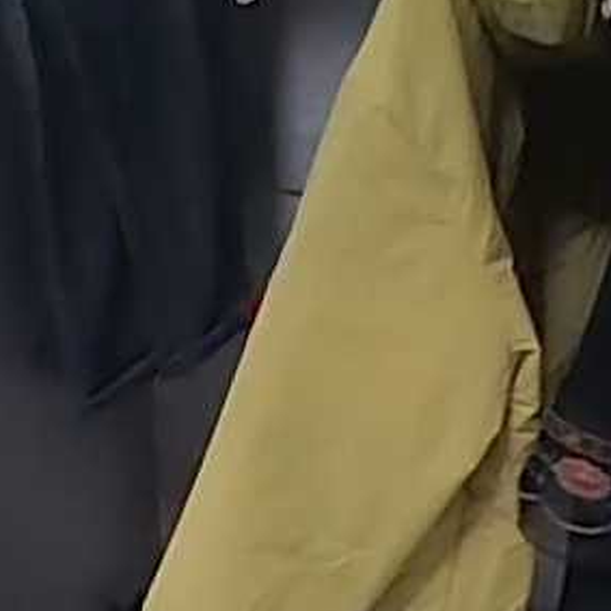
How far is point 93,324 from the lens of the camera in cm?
116.5

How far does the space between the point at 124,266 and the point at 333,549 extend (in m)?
0.365

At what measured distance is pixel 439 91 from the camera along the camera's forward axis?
0.772 metres

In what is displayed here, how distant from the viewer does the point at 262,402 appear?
83.0 centimetres

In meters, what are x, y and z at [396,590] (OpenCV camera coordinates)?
(0.070, 0.223, 0.985)

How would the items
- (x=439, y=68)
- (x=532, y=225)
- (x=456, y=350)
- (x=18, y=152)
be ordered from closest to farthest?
(x=439, y=68) → (x=456, y=350) → (x=18, y=152) → (x=532, y=225)

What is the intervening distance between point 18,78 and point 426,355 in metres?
0.404

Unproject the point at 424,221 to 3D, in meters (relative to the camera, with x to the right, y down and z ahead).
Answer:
(0.077, -0.055, 0.811)

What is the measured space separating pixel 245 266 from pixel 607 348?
15.64 inches

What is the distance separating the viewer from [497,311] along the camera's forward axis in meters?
0.852

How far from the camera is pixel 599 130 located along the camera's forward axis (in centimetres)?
110.2

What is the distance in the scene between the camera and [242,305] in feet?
4.154

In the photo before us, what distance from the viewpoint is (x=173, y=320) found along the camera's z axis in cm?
120.6

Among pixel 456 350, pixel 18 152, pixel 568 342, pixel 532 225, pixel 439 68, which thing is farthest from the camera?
pixel 568 342

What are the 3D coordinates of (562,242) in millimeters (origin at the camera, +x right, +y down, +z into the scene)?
(250, -61, 1230)

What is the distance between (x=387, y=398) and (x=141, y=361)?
434mm

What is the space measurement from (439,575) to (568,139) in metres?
0.400

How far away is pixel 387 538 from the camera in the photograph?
0.906 m

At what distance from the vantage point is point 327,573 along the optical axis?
2.981ft

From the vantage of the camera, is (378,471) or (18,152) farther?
(18,152)

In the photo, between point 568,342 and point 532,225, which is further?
point 568,342

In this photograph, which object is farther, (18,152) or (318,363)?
(18,152)

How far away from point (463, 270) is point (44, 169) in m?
0.398
